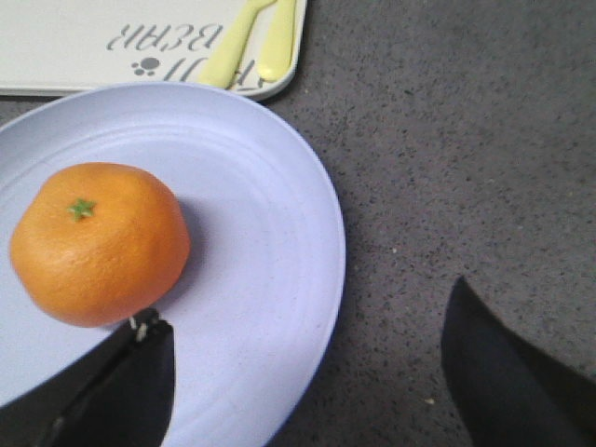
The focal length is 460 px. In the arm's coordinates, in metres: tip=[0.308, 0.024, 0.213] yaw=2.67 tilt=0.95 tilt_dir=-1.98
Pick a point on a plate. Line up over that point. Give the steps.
Plate: at (270, 270)
Going straight down, the gripper lands at: (329, 415)
Gap right in the image ≈ -0.026 m
Gap up in the image ≈ 0.066 m
Image right, in the arm's axes = (cos(yaw), sin(yaw)) = (cos(2.67), sin(2.67)) = (-0.891, 0.454)
Image up, in the arm's axes = (-sin(yaw), cos(yaw)) = (-0.454, -0.891)
Move = gap right * image right + gap up * image up = -0.026 * (-0.891, 0.454) + 0.066 * (-0.454, -0.891) = (-0.007, -0.071) m
Goal = tip + move = (0.308, 0.024) + (-0.007, -0.071) = (0.301, -0.047) m
Distance to move = sqrt((-0.007)^2 + (-0.071)^2) = 0.071 m
Already lined up (within 0.02 m)? 0.071 >= 0.02, so no
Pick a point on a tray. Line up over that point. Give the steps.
Tray: at (55, 47)
Going straight down, the gripper lands at: (329, 415)
Gap right in the image ≈ -0.188 m
Gap up in the image ≈ 0.253 m
Image right, in the arm's axes = (cos(yaw), sin(yaw)) = (cos(2.67), sin(2.67)) = (-0.891, 0.454)
Image up, in the arm's axes = (-sin(yaw), cos(yaw)) = (-0.454, -0.891)
Move = gap right * image right + gap up * image up = -0.188 * (-0.891, 0.454) + 0.253 * (-0.454, -0.891) = (0.053, -0.311) m
Goal = tip + move = (0.308, 0.024) + (0.053, -0.311) = (0.361, -0.287) m
Distance to move = sqrt(0.053^2 + (-0.311)^2) = 0.315 m
Already lined up (within 0.02 m)? 0.315 >= 0.02, so no
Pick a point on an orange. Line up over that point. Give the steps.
Orange: at (98, 242)
Going straight down, the gripper lands at: (329, 415)
Gap right in the image ≈ -0.084 m
Gap up in the image ≈ 0.053 m
Image right, in the arm's axes = (cos(yaw), sin(yaw)) = (cos(2.67), sin(2.67)) = (-0.891, 0.454)
Image up, in the arm's axes = (-sin(yaw), cos(yaw)) = (-0.454, -0.891)
Move = gap right * image right + gap up * image up = -0.084 * (-0.891, 0.454) + 0.053 * (-0.454, -0.891) = (0.051, -0.085) m
Goal = tip + move = (0.308, 0.024) + (0.051, -0.085) = (0.359, -0.061) m
Distance to move = sqrt(0.051^2 + (-0.085)^2) = 0.099 m
Already lined up (within 0.02 m)? 0.099 >= 0.02, so no
